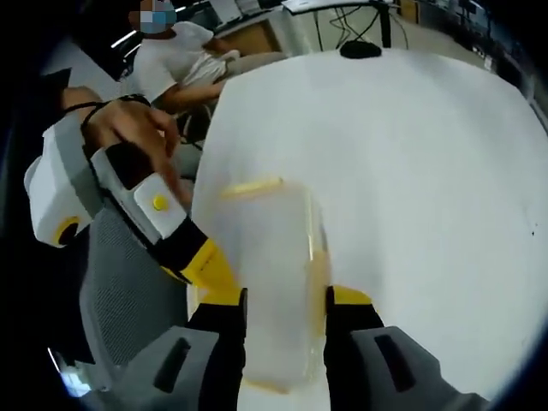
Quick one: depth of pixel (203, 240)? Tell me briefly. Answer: Measured from the camera, pixel (203, 240) is 9.7 centimeters away.
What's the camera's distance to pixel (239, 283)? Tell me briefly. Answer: The camera is separated from pixel (239, 283) by 20.5 centimeters.
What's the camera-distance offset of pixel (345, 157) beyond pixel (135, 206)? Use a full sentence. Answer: Along the optical axis, pixel (345, 157) lies beyond pixel (135, 206) by 13.9 centimeters.
